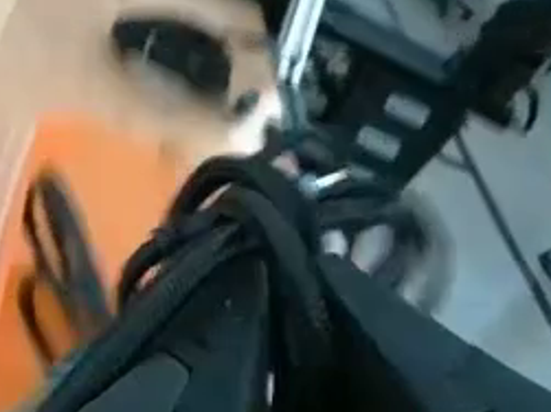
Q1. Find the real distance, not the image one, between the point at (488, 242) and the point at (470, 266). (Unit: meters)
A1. 0.24

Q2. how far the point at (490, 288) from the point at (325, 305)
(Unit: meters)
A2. 2.32

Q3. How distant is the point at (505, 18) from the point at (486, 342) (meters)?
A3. 1.56

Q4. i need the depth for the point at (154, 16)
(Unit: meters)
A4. 0.43

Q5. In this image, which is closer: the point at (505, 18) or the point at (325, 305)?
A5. point at (325, 305)

